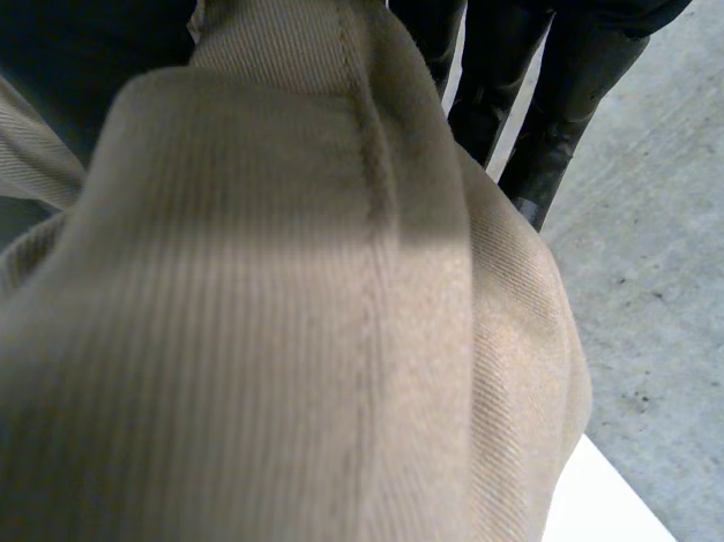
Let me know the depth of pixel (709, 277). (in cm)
49.7 cm.

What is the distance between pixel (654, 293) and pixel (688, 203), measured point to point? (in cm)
10.9 cm.

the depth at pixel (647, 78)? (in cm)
54.9 cm.

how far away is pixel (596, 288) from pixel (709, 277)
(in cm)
11.2 cm.

